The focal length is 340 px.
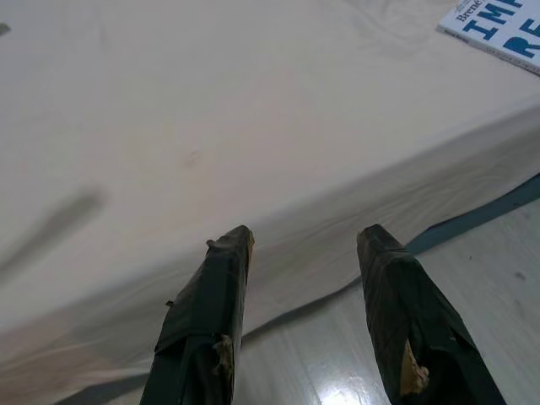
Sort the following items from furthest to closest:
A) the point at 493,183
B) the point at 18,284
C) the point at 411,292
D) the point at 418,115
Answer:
the point at 493,183
the point at 418,115
the point at 18,284
the point at 411,292

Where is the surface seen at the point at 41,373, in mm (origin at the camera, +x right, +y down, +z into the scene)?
(-246, 187, 363)

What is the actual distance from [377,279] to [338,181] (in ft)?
0.987

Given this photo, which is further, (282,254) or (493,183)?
(493,183)

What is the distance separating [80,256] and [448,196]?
45.4cm

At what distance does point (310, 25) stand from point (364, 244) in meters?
0.514

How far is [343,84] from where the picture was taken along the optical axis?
0.455 metres

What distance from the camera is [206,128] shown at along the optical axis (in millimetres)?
420

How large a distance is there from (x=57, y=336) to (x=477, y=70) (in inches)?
23.06

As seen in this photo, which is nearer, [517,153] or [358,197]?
[358,197]

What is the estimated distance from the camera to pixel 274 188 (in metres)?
0.372

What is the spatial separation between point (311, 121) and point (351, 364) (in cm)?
49.4

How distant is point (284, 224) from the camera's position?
1.190 ft

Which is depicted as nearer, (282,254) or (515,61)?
(282,254)

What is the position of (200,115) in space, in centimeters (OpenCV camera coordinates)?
(-9.0, -10.6, 43.4)

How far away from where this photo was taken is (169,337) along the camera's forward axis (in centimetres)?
6.6

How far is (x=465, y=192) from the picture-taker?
484mm

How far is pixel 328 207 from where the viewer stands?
1.242 ft

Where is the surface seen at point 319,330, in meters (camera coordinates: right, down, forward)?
(0.097, 0.268, 0.692)

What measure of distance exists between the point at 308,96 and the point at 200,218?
0.218 metres

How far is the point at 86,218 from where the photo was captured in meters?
0.357

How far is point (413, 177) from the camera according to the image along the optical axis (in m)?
0.405

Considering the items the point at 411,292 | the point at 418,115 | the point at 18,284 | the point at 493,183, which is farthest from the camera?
the point at 493,183
